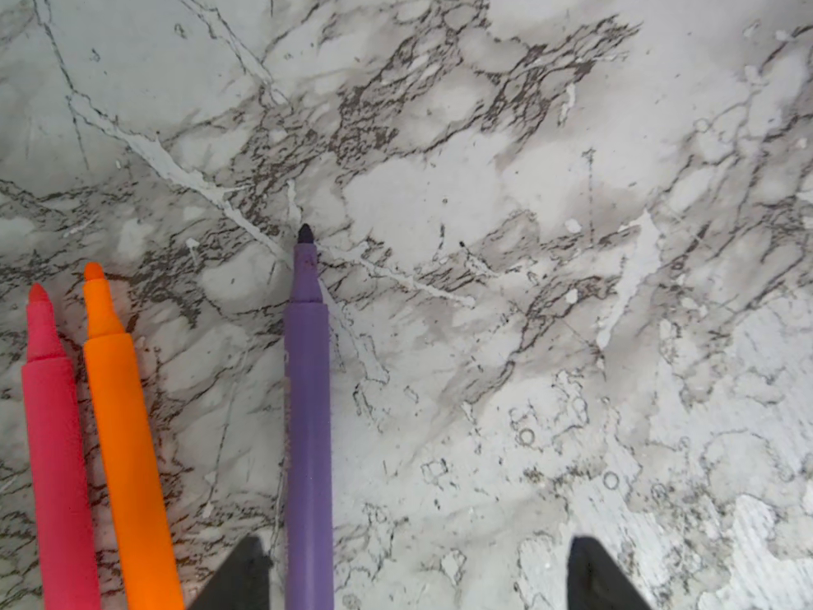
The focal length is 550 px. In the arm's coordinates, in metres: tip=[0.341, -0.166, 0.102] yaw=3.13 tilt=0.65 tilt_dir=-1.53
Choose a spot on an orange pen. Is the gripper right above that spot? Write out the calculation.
Orange pen: at (149, 571)
Spot straight below the gripper: (424, 459)
Gap right in the image ≈ -0.087 m
Gap up in the image ≈ -0.030 m
Image right, in the arm's axes = (cos(yaw), sin(yaw)) = (cos(3.13), sin(3.13)) = (-1.000, 0.012)
Image up, in the arm's axes = (-sin(yaw), cos(yaw)) = (-0.012, -1.000)
Move = gap right × image right + gap up × image up = -0.087 × (-1.000, 0.012) + (-0.030) × (-0.012, -1.000) = (0.087, 0.029) m
Target = tip + move = (0.341, -0.166) + (0.087, 0.029) = (0.428, -0.137) m
Length of the move = √(0.087² + 0.029²) = 0.092 m
Lined up (within 0.02 m)? 0.092 ≥ 0.02, so no
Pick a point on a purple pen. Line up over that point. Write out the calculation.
Purple pen: at (308, 516)
Spot straight below the gripper: (424, 459)
Gap right in the image ≈ -0.036 m
Gap up in the image ≈ -0.014 m
Image right, in the arm's axes = (cos(yaw), sin(yaw)) = (cos(3.13), sin(3.13)) = (-1.000, 0.012)
Image up, in the arm's axes = (-sin(yaw), cos(yaw)) = (-0.012, -1.000)
Move = gap right × image right + gap up × image up = -0.036 × (-1.000, 0.012) + (-0.014) × (-0.012, -1.000) = (0.036, 0.014) m
Target = tip + move = (0.341, -0.166) + (0.036, 0.014) = (0.377, -0.152) m
Length of the move = √(0.036² + 0.014²) = 0.039 m
Lined up already (within 0.02 m)? 0.039 ≥ 0.02, so no
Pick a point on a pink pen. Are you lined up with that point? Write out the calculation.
Pink pen: at (72, 602)
Spot straight below the gripper: (424, 459)
Gap right in the image ≈ -0.112 m
Gap up in the image ≈ -0.038 m
Image right, in the arm's axes = (cos(yaw), sin(yaw)) = (cos(3.13), sin(3.13)) = (-1.000, 0.012)
Image up, in the arm's axes = (-sin(yaw), cos(yaw)) = (-0.012, -1.000)
Move = gap right × image right + gap up × image up = -0.112 × (-1.000, 0.012) + (-0.038) × (-0.012, -1.000) = (0.112, 0.037) m
Target = tip + move = (0.341, -0.166) + (0.112, 0.037) = (0.453, -0.129) m
Length of the move = √(0.112² + 0.037²) = 0.118 m
Lined up (within 0.02 m)? 0.118 ≥ 0.02, so no
